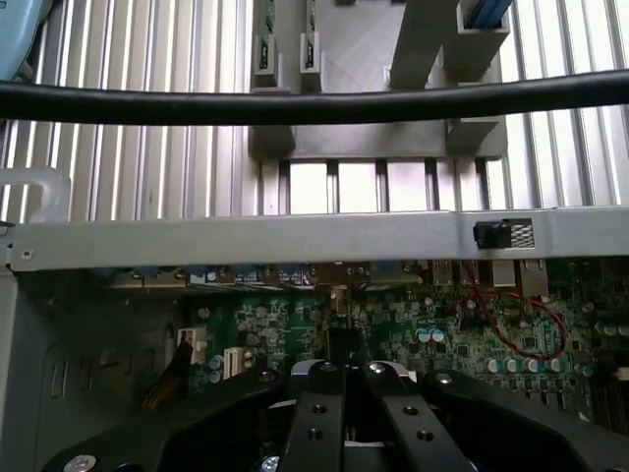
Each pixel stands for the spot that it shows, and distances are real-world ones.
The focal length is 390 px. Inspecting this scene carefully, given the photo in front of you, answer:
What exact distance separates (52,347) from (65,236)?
5.2cm

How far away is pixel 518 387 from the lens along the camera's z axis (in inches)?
10.18

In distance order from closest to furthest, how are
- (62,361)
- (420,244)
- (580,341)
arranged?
(420,244)
(62,361)
(580,341)

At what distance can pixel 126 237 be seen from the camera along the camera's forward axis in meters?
0.133

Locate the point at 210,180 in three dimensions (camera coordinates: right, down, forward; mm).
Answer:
(-84, -49, 314)

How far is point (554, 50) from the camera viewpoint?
325mm

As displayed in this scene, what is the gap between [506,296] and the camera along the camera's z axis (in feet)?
0.882

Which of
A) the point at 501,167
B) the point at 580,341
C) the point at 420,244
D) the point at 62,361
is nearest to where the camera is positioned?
the point at 420,244

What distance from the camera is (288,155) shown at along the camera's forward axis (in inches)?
12.33

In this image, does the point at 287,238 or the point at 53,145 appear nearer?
the point at 287,238

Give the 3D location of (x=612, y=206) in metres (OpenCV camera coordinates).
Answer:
(0.100, -0.011, 0.128)

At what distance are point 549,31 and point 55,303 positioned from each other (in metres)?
0.408

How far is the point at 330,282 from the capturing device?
0.563 feet

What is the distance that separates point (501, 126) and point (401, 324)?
180mm

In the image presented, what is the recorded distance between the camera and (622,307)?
0.266m

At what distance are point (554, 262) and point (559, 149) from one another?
0.341 ft

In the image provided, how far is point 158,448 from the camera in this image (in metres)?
0.076

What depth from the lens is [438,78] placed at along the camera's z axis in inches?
12.52

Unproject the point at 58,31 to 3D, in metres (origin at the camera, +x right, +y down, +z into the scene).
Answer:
(-0.229, -0.187, 0.344)

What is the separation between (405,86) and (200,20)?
191mm

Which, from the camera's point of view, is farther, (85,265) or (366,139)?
(366,139)

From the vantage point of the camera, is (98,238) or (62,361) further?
(62,361)

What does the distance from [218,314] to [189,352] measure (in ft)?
0.170
